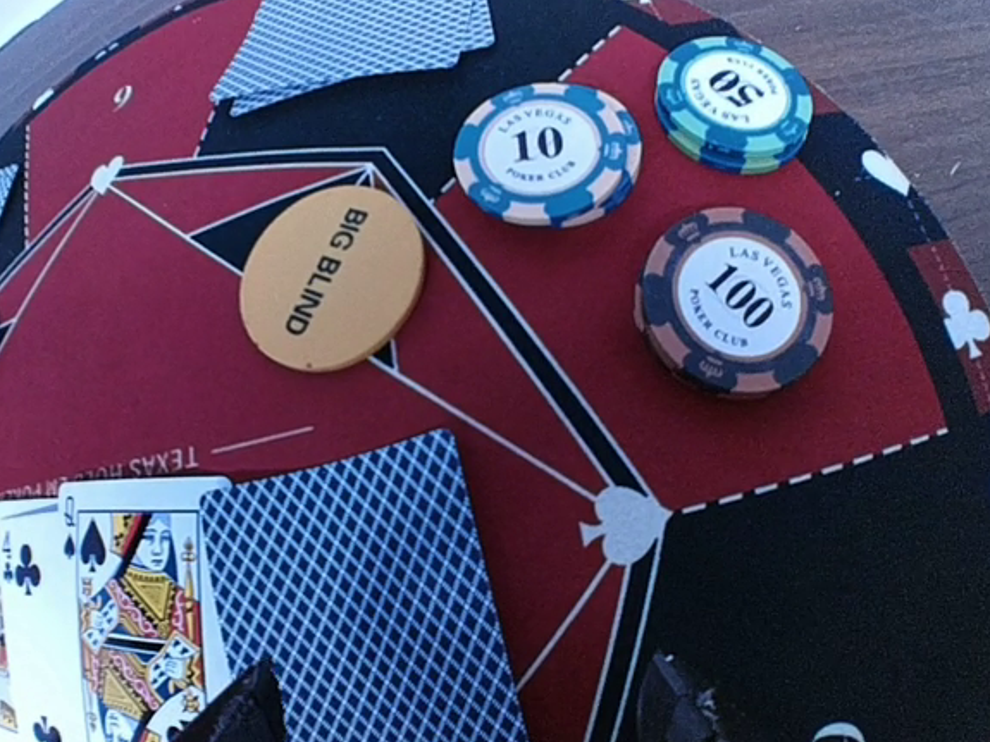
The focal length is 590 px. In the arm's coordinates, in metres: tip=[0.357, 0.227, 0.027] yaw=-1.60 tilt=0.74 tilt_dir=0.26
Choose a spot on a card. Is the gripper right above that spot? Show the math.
Card: pixel (155, 665)
Where the gripper would land: (482, 682)
Offset right in the picture ≈ -0.080 m
Offset up in the picture ≈ -0.004 m
Picture right, in the arm's axes = (cos(yaw), sin(yaw)) = (cos(-1.60), sin(-1.60)) = (-0.029, -1.000)
Picture up, in the arm's axes = (-sin(yaw), cos(yaw)) = (1.000, -0.029)
Move = offset right · picture right + offset up · picture up = -0.080 · (-0.029, -1.000) + (-0.004) · (1.000, -0.029) = (-0.002, 0.080) m
Target = tip + move = (0.357, 0.227) + (-0.002, 0.080) = (0.355, 0.307) m
Distance to move = √((-0.002)² + 0.080²) = 0.080 m
Lined up (within 0.02 m)? 0.080 ≥ 0.02, so no
